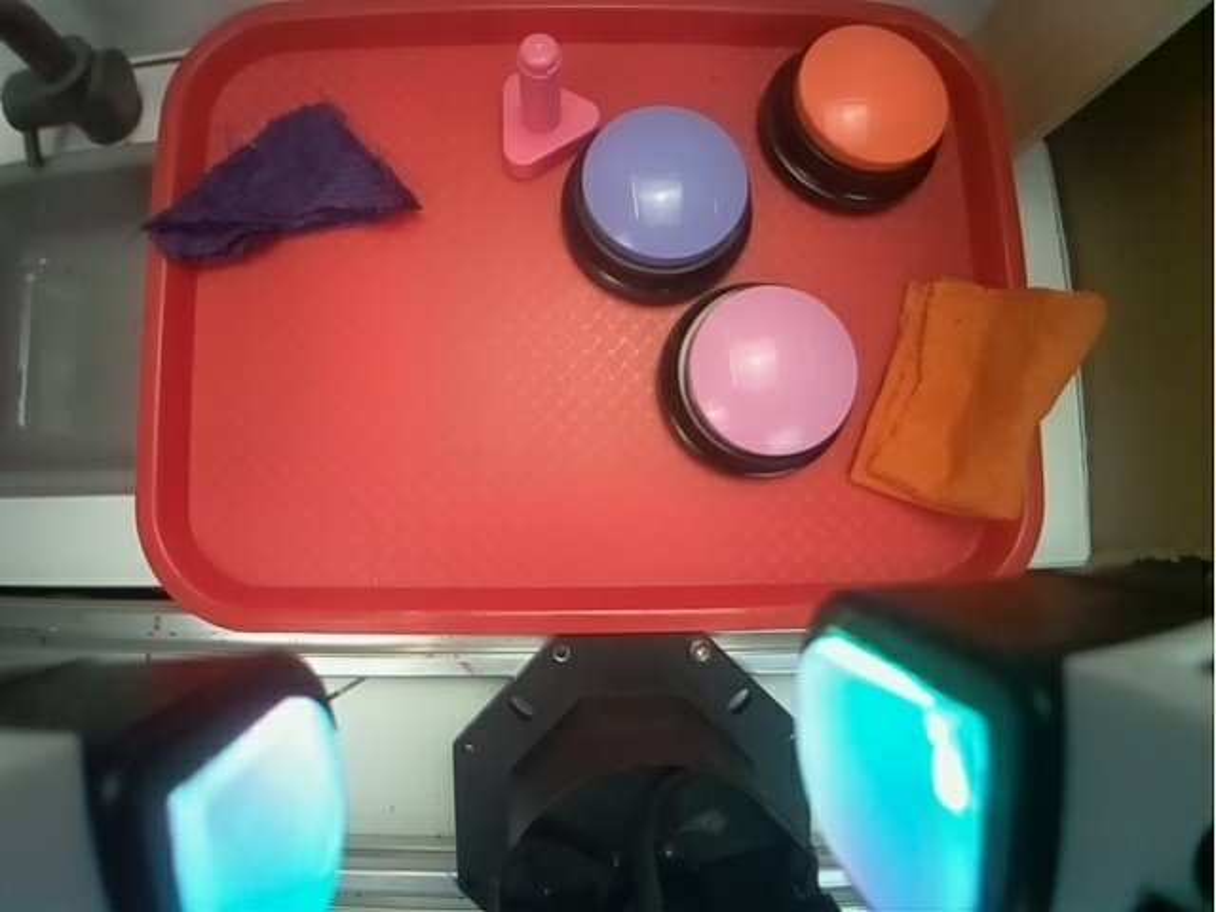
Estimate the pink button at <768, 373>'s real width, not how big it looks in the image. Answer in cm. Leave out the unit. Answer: 7.4
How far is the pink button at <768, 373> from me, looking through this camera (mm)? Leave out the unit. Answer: 255
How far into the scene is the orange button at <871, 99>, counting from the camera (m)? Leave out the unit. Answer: 0.260
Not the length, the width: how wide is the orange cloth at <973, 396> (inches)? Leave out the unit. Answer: 2.7
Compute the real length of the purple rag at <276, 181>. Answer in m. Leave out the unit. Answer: 0.104
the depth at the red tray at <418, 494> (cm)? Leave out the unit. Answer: 28.4
